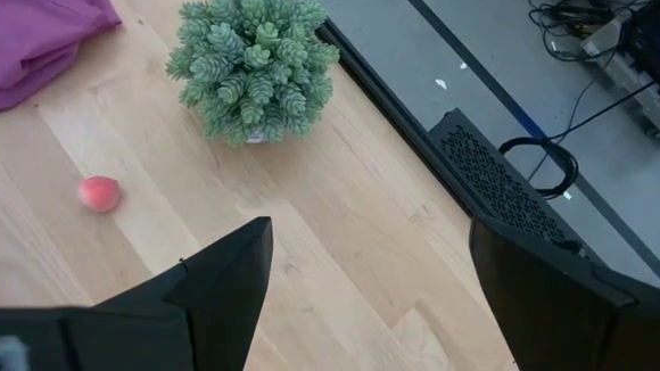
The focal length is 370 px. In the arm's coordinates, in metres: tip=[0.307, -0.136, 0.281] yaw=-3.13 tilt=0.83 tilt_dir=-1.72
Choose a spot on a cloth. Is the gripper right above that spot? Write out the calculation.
Cloth: pixel (41, 7)
Where the gripper would land: (295, 315)
Error right in the picture ≈ -0.274 m
Error up in the picture ≈ 0.273 m
Picture right, in the arm's axes = (cos(yaw), sin(yaw)) = (cos(-3.13), sin(-3.13)) = (-1.000, -0.012)
Picture up, in the arm's axes = (-sin(yaw), cos(yaw)) = (0.012, -1.000)
Move = error right · picture right + error up · picture up = -0.274 · (-1.000, -0.012) + 0.273 · (0.012, -1.000) = (0.277, -0.270) m
Goal = tip + move = (0.307, -0.136) + (0.277, -0.270) = (0.584, -0.406) m
Length of the move = √(0.277² + (-0.270)²) = 0.387 m
Lined up (within 0.02 m)? 0.387 ≥ 0.02, so no
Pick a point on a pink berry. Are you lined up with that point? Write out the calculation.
Pink berry: pixel (99, 190)
Where the gripper would land: (295, 315)
Error right in the picture ≈ -0.185 m
Error up in the picture ≈ 0.096 m
Picture right, in the arm's axes = (cos(yaw), sin(yaw)) = (cos(-3.13), sin(-3.13)) = (-1.000, -0.012)
Picture up, in the arm's axes = (-sin(yaw), cos(yaw)) = (0.012, -1.000)
Move = error right · picture right + error up · picture up = -0.185 · (-1.000, -0.012) + 0.096 · (0.012, -1.000) = (0.186, -0.094) m
Goal = tip + move = (0.307, -0.136) + (0.186, -0.094) = (0.493, -0.230) m
Length of the move = √(0.186² + (-0.094)²) = 0.208 m
Lined up (within 0.02 m)? 0.208 ≥ 0.02, so no
